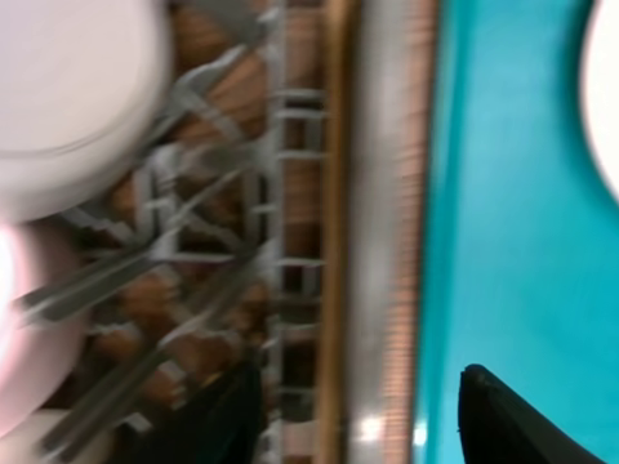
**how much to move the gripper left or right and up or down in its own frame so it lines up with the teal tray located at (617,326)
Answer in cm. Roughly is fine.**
Right 14 centimetres and down 8 centimetres

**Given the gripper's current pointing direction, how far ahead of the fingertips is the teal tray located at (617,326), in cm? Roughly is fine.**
12 centimetres

